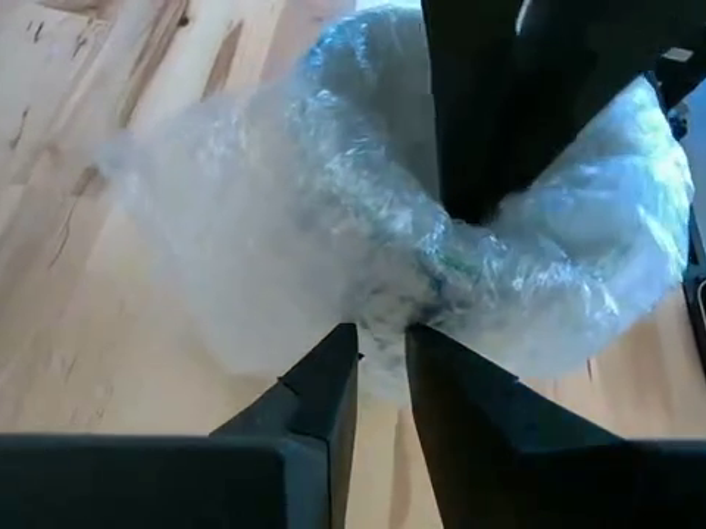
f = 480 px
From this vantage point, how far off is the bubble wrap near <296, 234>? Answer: Maybe 11.7 cm.
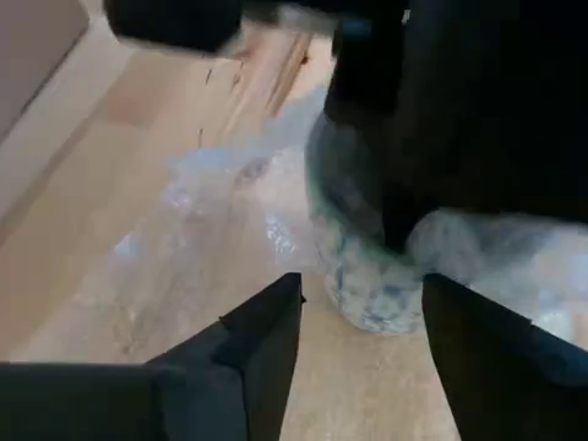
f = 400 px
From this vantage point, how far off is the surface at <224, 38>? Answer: Maybe 9.9 cm.
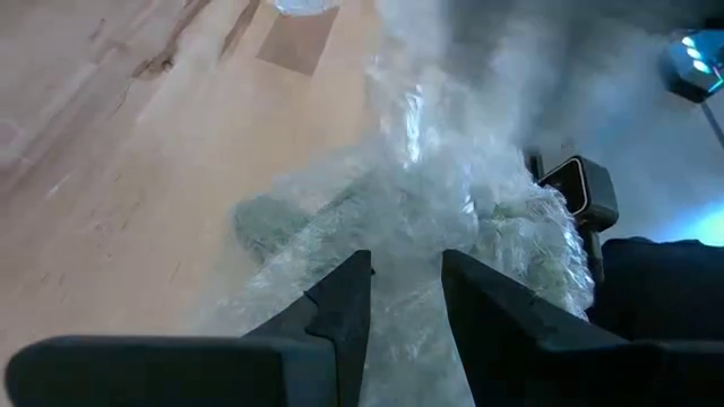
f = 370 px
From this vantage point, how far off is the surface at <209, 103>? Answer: Maybe 23.8 cm.
